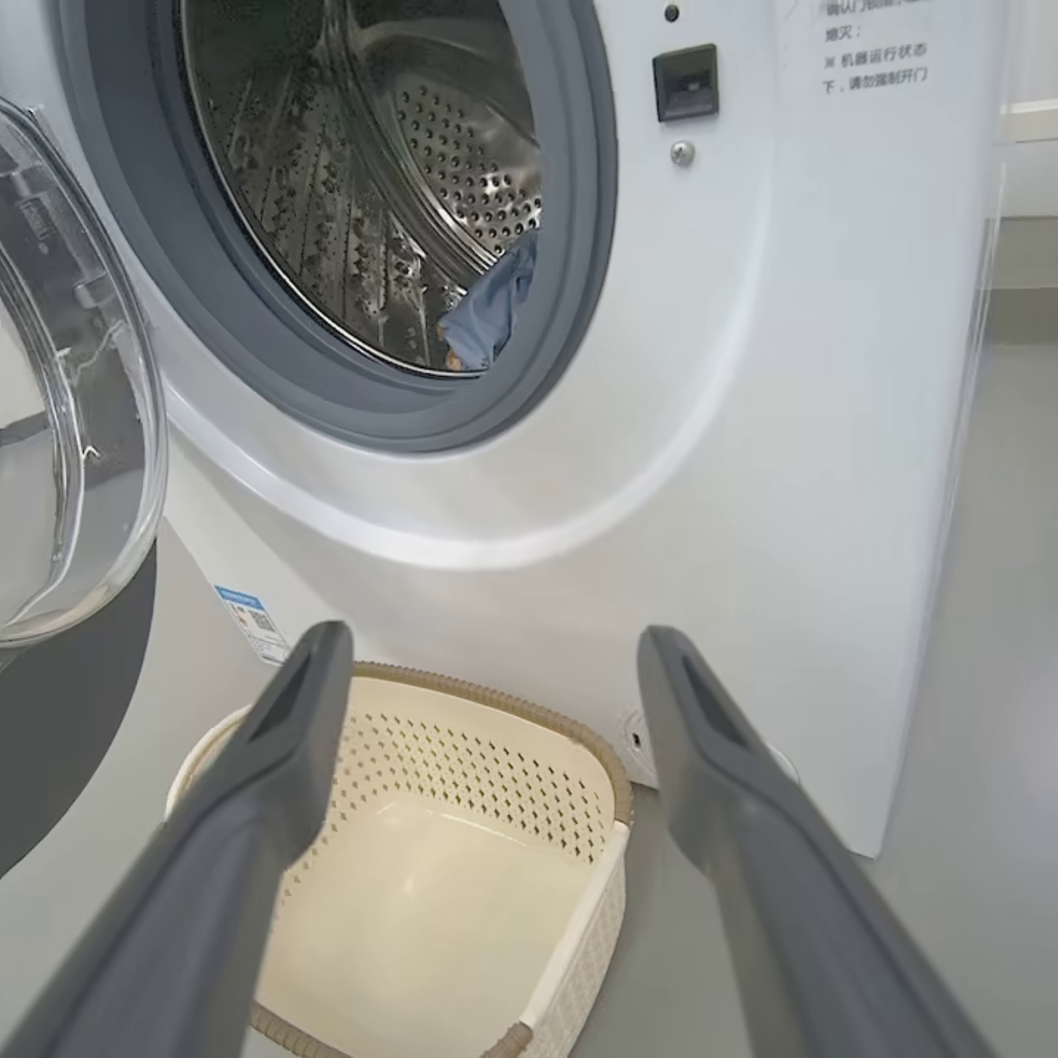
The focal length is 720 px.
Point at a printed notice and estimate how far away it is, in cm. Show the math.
Position in the image: (876, 53)
Edge pixels: (824, 46), (930, 46)
Size in the image = 930 - 824 = 106 px
Actual size ~ 2.8 cm
Distance from the camera = focal length * actual size / size in the image = 720 * 2.8 / 106 = 19.0 cm
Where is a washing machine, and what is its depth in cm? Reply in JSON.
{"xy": [286, 183], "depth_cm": 57.8}
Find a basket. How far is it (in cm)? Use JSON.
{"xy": [450, 898], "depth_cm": 50.9}
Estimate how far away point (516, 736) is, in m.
0.469
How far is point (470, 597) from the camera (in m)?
0.470
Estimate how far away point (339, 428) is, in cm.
45.7
